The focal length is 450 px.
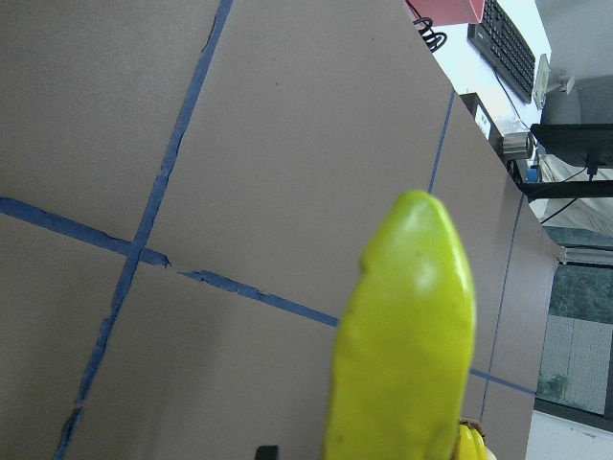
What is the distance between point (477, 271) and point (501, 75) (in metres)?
0.578

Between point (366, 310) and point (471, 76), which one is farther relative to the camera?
point (471, 76)

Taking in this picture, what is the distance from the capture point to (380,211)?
0.553 metres

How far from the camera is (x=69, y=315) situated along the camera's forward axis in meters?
0.283

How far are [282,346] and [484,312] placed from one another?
55.2cm

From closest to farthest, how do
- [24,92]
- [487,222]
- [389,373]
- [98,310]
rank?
[389,373], [24,92], [98,310], [487,222]

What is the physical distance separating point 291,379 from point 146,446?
15.7cm

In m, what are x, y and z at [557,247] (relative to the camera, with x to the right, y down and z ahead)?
(0.715, 0.043, 1.268)

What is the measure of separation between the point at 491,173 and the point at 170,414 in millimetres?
716

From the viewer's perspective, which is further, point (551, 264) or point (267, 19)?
point (551, 264)

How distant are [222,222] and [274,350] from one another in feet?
0.454

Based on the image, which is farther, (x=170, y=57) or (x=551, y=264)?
(x=551, y=264)

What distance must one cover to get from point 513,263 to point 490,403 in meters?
0.300

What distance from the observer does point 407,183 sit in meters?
0.599

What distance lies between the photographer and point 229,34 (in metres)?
0.365

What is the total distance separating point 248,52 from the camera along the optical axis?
38.1 centimetres

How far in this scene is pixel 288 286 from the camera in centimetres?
43.6

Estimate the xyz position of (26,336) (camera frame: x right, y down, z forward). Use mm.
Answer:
(-168, 62, 265)

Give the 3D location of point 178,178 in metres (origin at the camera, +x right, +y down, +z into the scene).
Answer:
(-0.097, -0.041, 0.338)

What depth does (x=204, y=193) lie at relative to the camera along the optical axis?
1.166 ft

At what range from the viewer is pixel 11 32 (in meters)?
0.251

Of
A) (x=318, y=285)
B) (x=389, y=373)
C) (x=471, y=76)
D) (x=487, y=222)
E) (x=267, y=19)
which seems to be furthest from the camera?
(x=471, y=76)

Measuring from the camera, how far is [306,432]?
1.539ft
